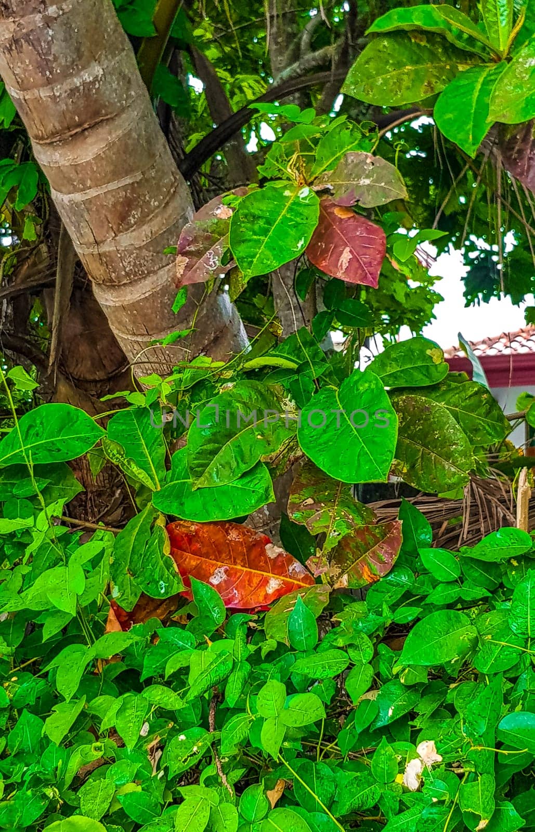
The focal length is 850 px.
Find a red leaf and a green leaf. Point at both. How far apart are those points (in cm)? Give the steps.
Red leaf: pixel (235, 563), depth ≈ 124.7 cm
Green leaf: pixel (403, 70), depth ≈ 120.7 cm
Gap in the image plane ≈ 74.9 cm
Depth gap = 124.7 - 120.7 = 4.0 cm
Total distance = √(gap in the image plane² + depth gap²) = √(74.9² + 4.0²) = 75.0 cm
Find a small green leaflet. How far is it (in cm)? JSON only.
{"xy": [272, 227], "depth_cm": 114.5}
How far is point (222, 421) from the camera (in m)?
1.206
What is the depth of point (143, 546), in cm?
122.8
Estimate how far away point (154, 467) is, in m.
1.277
